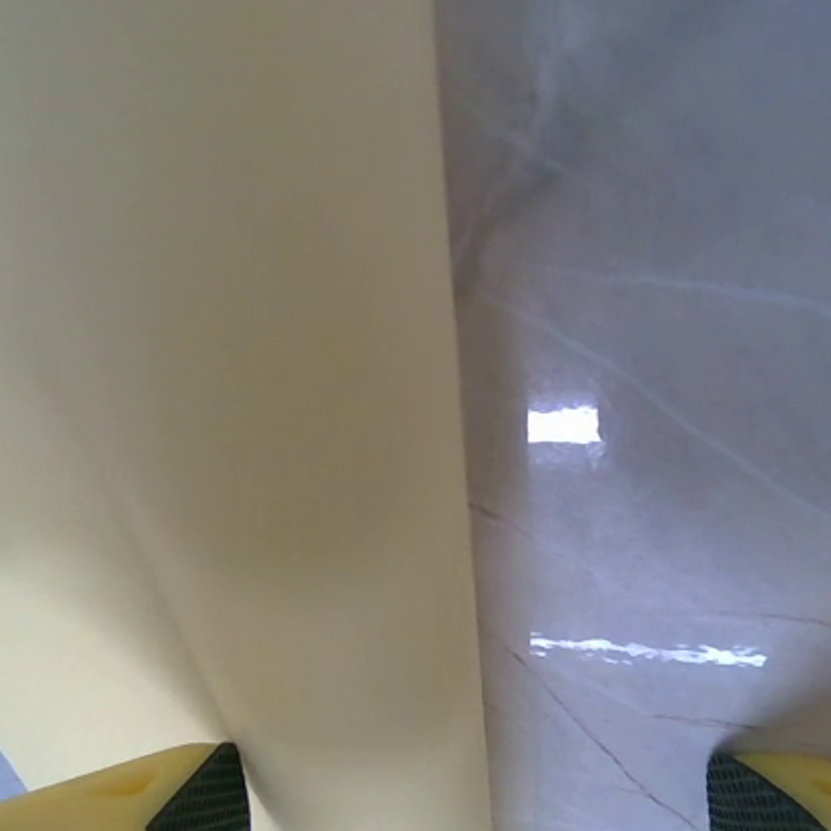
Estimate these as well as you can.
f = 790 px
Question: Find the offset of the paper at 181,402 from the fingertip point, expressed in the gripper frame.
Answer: It needs 0.029 m left, 0.046 m up and 0.002 m forward.

